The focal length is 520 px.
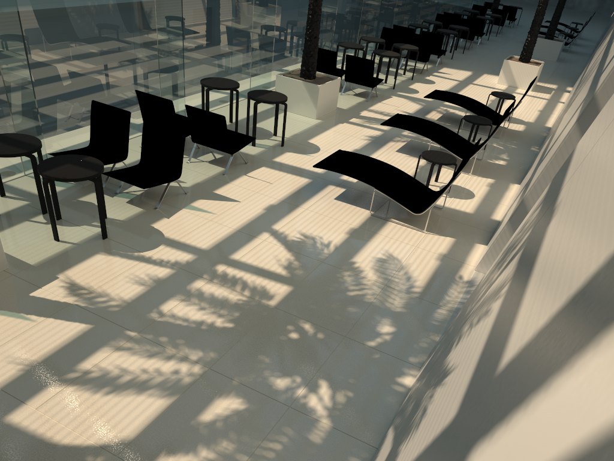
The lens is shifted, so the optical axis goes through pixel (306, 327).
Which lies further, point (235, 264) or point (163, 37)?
point (163, 37)

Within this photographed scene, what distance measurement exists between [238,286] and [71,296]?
1.68m

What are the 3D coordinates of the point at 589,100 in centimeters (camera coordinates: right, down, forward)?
(280, -226, 519)

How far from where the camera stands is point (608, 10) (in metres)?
37.2

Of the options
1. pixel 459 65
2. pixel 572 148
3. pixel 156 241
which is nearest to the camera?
pixel 572 148

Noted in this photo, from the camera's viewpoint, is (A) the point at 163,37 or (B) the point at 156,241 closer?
(B) the point at 156,241

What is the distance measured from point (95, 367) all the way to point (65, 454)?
36.2 inches

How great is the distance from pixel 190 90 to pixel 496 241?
21.0 ft

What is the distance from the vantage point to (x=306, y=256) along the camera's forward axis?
6.34 m

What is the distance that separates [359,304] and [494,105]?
401 inches

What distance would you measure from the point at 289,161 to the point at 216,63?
2920mm

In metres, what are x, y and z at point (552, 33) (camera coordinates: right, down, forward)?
(9.00, -10.79, 19.17)

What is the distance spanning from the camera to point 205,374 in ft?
15.0

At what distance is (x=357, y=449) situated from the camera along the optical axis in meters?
4.11

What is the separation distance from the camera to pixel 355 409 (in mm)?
4450

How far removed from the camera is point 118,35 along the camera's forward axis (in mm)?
7684

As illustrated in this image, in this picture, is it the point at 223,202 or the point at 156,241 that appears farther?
the point at 223,202

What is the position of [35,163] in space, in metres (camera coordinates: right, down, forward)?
(-3.14, -1.90, 6.05)

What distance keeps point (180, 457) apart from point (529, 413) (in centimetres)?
322

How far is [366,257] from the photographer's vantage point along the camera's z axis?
6487mm

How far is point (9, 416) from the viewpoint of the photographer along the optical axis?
13.1 ft

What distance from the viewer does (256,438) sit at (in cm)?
409

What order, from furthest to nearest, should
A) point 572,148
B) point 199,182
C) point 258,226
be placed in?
point 199,182, point 258,226, point 572,148
